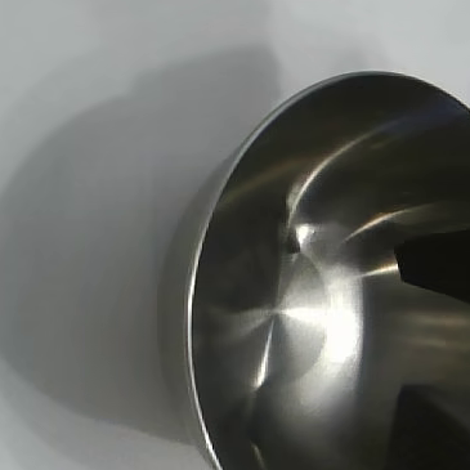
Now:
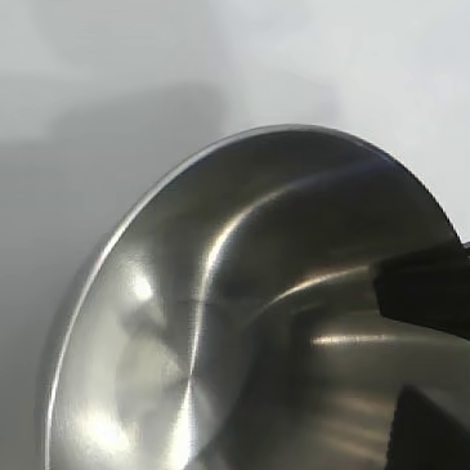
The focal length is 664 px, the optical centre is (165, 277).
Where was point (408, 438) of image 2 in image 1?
on the gripper
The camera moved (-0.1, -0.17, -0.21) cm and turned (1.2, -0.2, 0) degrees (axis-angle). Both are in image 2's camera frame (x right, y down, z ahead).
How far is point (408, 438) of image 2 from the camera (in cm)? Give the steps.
In image 1: it moves with the camera, so can't triangulate
Depth ≈ 11.6 cm
